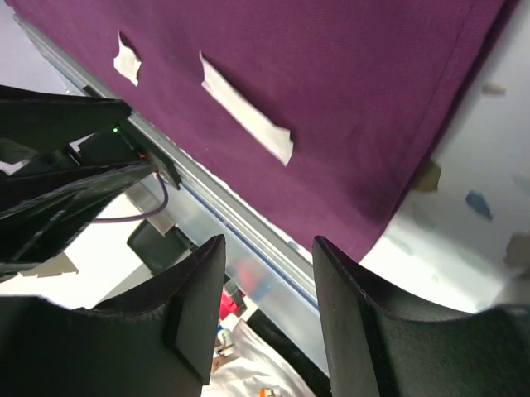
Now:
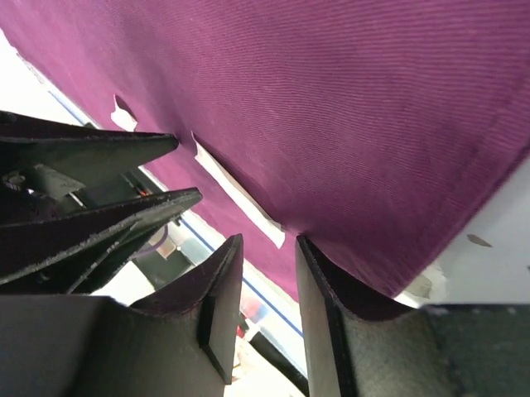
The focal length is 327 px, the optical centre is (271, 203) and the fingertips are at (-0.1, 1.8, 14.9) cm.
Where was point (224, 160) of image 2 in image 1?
[233, 77]
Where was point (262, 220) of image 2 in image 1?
[271, 135]
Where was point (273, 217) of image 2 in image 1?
[282, 126]
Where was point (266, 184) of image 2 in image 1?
[276, 93]
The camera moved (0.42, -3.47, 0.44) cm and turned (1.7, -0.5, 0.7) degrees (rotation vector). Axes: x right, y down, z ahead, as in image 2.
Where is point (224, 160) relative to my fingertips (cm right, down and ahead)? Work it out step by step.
Match in image 1: (233, 77)
Lens distortion: small
Corrected for the turn = (233, 77) rotated by (-1.7, 0.5, -0.7) degrees = (235, 89)
Shift in y = 89 - 160 = -71 px
Pixels from centre = 89 - 203 = -114 px
Depth = (focal length · move down - pixels from centre · move ahead) / shift = (327 · (-3.47) - (-114) · 0.44) / (-71) = (-1134.69 - (-50.16)) / (-71) = -1084.53 / (-71) = 15.3 cm
Right of the camera = (x - centre x) · depth / focal length = (224 - 271) · 15.3 / 327 = -2.2 cm
Down from the camera = (y - centre y) · depth / focal length = (160 - 203) · 15.3 / 327 = -2.0 cm
Offset = (right, down, depth) - fingertips = (-2.2, -2.0, 15.3) - (-0.1, 1.8, 14.9) = (-2.1, -3.8, 0.4) cm
If I closed now, would that point be between the fingertips? no
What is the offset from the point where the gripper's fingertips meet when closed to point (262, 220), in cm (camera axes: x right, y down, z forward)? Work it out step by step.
Match in image 1: (271, 135)
Lens distortion: small
Corrected for the turn = (271, 135) rotated by (-1.7, 0.5, -0.7) degrees = (273, 145)
Shift in y = 145 - 220 = -75 px
Pixels from centre = 145 - 203 = -58 px
Depth = (focal length · move down - pixels from centre · move ahead) / shift = (327 · (-3.47) - (-58) · 0.44) / (-75) = (-1134.69 - (-25.52)) / (-75) = -1109.17 / (-75) = 14.8 cm
Right of the camera = (x - centre x) · depth / focal length = (262 - 271) · 14.8 / 327 = -0.4 cm
Down from the camera = (y - centre y) · depth / focal length = (220 - 203) · 14.8 / 327 = 0.8 cm
Offset = (right, down, depth) - fingertips = (-0.4, 0.8, 14.8) - (-0.1, 1.8, 14.9) = (-0.3, -1.0, -0.1) cm
If I closed now, would that point be between the fingertips? maybe
